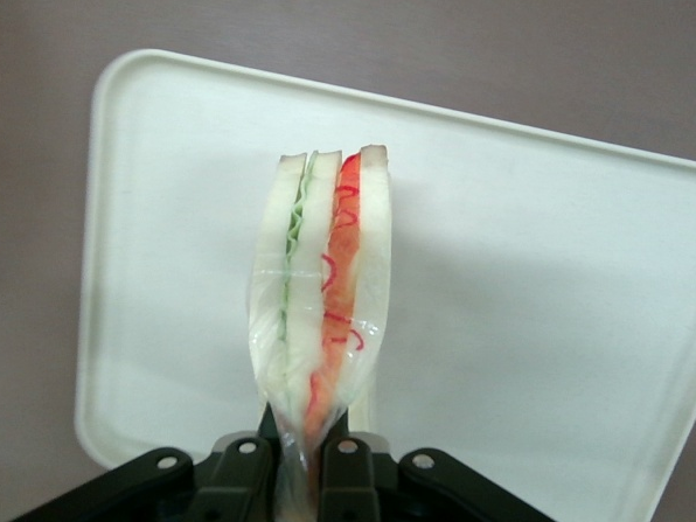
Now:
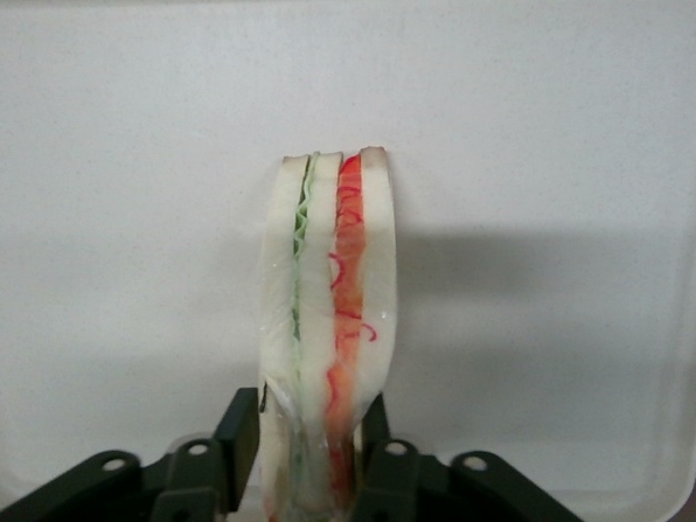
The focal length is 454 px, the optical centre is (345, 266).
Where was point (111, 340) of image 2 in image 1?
[224, 343]
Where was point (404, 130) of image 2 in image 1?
[493, 238]
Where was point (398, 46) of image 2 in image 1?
[505, 178]
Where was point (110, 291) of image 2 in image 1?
[234, 306]
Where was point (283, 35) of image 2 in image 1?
[422, 151]
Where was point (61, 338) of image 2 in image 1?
[183, 333]
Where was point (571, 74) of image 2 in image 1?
[624, 227]
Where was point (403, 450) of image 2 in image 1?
on the gripper
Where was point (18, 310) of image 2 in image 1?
[155, 304]
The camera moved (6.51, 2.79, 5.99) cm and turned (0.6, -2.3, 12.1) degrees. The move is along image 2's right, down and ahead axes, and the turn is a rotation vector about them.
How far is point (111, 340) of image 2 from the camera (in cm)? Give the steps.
Match in image 1: (224, 343)
Lens distortion: small
With the camera's turn undone = (224, 343) rotated by (-0.6, 2.3, -12.1) degrees = (262, 369)
Shift in x = 262 - 111 = 151 px
Pixels from centre = 262 - 345 = -83 px
Depth = (focal length * move right - pixels from centre * move ahead) / shift = (454 * 6.51 - (-83) * 5.99) / 151 = (2955.54 - (-497.17)) / 151 = 3452.71 / 151 = 22.9 cm
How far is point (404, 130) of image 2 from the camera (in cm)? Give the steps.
Match in image 1: (493, 238)
Lens distortion: small
With the camera's turn undone = (493, 238) rotated by (-0.6, 2.3, -12.1) degrees = (504, 210)
Shift in x = 504 - 404 = 100 px
Pixels from centre = 504 - 345 = 159 px
Depth = (focal length * move right - pixels from centre * move ahead) / shift = (454 * 6.51 - 159 * 5.99) / 100 = (2955.54 - 952.41) / 100 = 2003.13 / 100 = 20.0 cm
